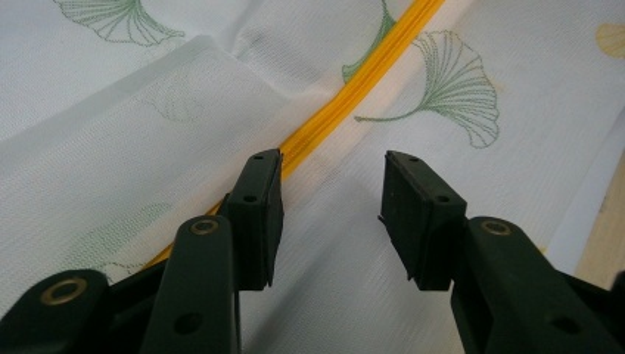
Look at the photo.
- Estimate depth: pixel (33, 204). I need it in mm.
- Looks like 96 mm.
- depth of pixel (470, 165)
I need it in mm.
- I'd estimate 137 mm.
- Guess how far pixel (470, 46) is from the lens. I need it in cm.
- I'd estimate 16.6 cm.
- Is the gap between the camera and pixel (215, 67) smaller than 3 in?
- no
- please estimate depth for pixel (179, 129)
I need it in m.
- Its depth is about 0.121 m.
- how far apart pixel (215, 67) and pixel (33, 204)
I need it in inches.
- They're about 3.1 in apart.
